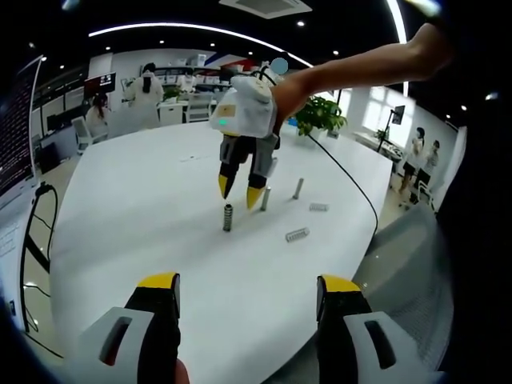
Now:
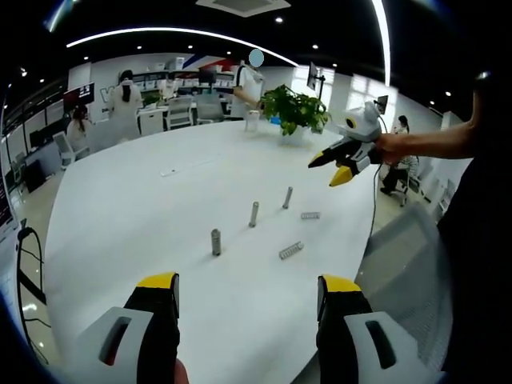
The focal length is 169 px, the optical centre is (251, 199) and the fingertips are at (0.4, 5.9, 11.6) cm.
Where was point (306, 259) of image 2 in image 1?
[311, 244]
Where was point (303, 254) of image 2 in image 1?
[308, 240]
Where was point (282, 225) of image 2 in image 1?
[290, 212]
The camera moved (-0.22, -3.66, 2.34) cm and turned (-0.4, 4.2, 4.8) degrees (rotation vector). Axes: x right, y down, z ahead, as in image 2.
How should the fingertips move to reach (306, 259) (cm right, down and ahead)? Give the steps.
Same point in image 1: (311, 244)
Lens distortion: too large to triangulate
Depth ~ 29.5 cm
Right of the camera ~ 10.3 cm
Down from the camera ~ 11.4 cm
Offset = (right, down, depth) - fingertips = (10.3, 11.4, 29.5) - (0.4, 5.9, 11.6) = (9.9, 5.5, 17.9) cm
Between the fingers? no
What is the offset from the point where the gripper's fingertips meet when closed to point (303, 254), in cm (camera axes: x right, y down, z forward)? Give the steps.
Same point in image 1: (308, 240)
Lens distortion: too large to triangulate
Depth ~ 30.3 cm
Right of the camera ~ 10.0 cm
Down from the camera ~ 10.7 cm
Offset = (right, down, depth) - fingertips = (10.0, 10.7, 30.3) - (0.4, 5.9, 11.6) = (9.6, 4.8, 18.7) cm
Between the fingers? no
